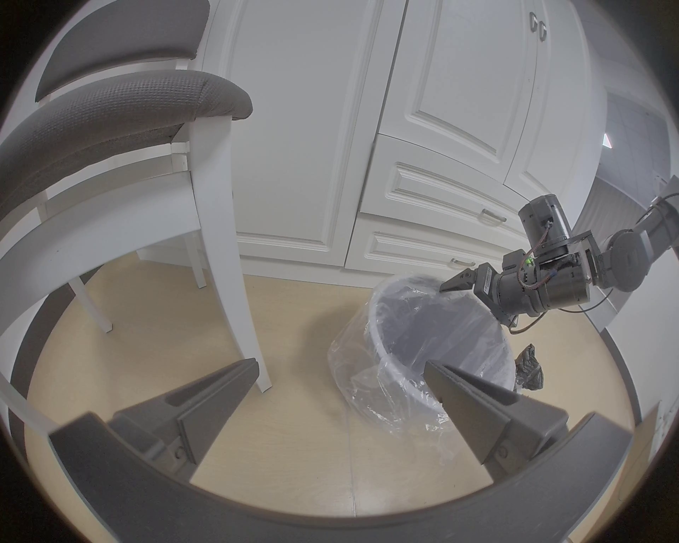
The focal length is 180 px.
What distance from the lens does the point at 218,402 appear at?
5.6 cm

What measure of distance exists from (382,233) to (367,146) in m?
0.223

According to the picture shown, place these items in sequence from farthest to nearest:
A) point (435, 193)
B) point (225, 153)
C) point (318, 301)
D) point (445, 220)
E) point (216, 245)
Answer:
1. point (318, 301)
2. point (445, 220)
3. point (435, 193)
4. point (216, 245)
5. point (225, 153)

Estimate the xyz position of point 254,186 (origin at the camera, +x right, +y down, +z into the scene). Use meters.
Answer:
(-0.199, -0.204, 0.386)

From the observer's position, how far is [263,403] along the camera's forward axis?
0.296 meters

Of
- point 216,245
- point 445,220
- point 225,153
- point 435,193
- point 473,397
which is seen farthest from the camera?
point 445,220

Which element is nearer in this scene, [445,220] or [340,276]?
[445,220]

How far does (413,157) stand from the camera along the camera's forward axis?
1.138 ft

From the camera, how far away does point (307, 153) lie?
350 mm

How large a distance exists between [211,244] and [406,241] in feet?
1.597

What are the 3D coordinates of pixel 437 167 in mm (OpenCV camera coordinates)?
(228, -244, 357)

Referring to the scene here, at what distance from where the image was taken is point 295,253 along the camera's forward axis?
1.674ft

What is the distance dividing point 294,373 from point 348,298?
11.08 inches

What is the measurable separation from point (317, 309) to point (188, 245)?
1.289 feet

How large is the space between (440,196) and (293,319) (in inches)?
19.41

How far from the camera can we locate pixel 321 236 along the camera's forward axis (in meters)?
0.482

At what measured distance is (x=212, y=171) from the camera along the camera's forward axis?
3.49 inches

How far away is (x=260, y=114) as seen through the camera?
28.7 centimetres

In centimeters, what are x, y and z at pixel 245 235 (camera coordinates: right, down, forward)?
(-25.8, -10.1, 46.9)

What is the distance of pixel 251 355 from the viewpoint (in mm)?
220

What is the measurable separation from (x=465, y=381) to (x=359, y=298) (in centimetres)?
51.4

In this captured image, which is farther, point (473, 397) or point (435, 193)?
point (435, 193)
